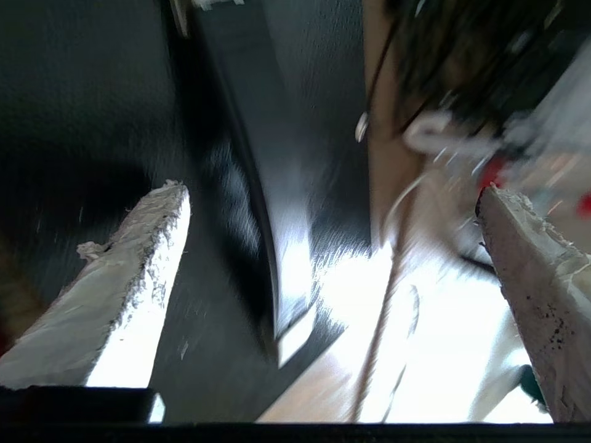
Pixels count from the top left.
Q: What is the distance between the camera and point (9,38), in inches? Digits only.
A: 8.1
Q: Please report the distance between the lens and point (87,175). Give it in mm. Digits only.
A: 254
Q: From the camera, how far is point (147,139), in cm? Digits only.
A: 27.6
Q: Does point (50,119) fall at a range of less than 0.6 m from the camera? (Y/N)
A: Y
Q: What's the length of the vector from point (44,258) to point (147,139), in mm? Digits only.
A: 101
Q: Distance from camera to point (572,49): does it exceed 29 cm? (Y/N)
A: Y
